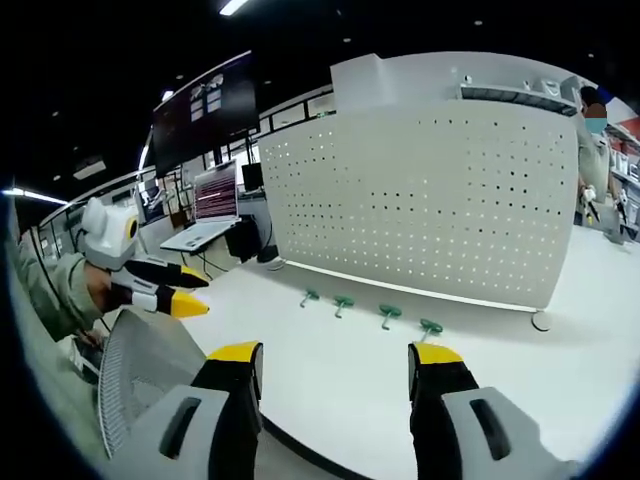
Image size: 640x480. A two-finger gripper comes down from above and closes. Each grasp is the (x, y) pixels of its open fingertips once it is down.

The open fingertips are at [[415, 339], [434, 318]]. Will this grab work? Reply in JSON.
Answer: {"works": true}

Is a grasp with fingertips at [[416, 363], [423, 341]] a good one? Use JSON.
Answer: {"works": false, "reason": "misses"}

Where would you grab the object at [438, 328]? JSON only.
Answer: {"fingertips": [[429, 317], [430, 341]]}

